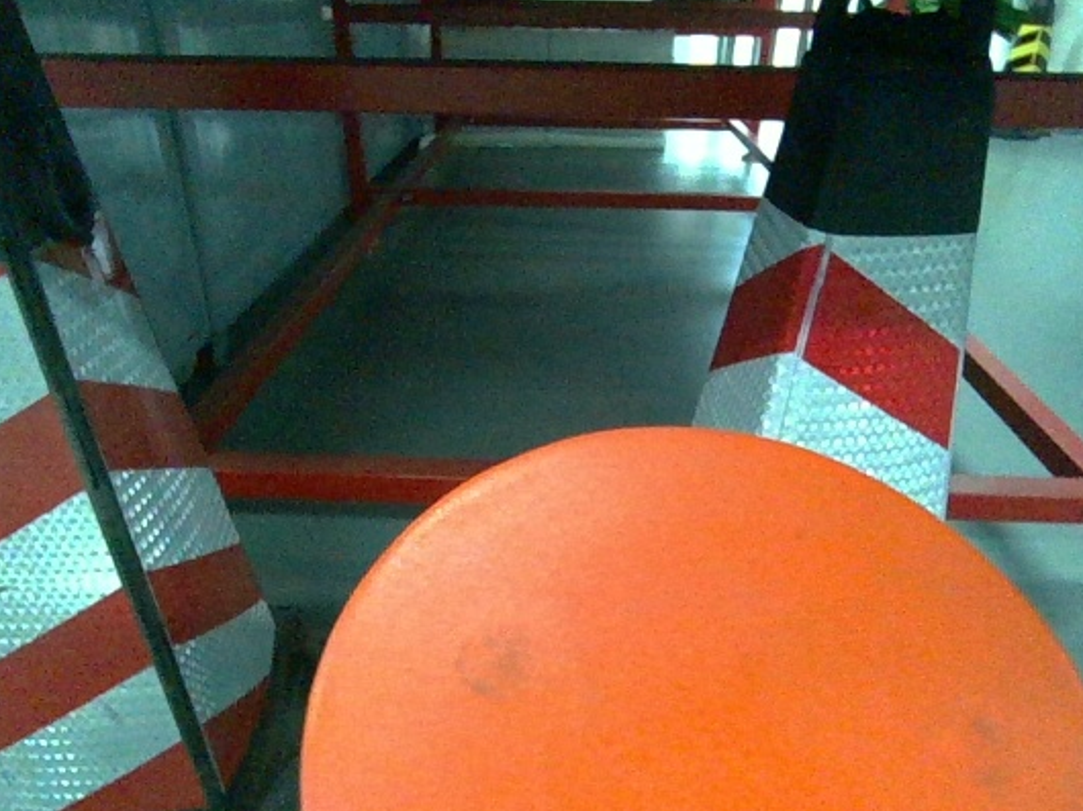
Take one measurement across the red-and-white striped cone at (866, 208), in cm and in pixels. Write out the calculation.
Real size ~ 12.7 cm
Endpoints: (770, 178), (973, 241)
Size in the image = sqrt((973 - 770)**2 + (241 - 178)**2) = 213 px
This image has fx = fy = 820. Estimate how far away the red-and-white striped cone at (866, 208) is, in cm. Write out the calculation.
Depth = focal length * real size / size in the image = 820 * 12.7 / 213 = 48.9 cm
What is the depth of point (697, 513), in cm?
9.5
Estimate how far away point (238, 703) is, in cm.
64.5
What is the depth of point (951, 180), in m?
0.463
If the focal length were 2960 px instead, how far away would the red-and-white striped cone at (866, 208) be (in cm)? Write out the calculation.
Depth = focal length * real size / size in the image = 2960 * 12.7 / 213 = 176.5 cm
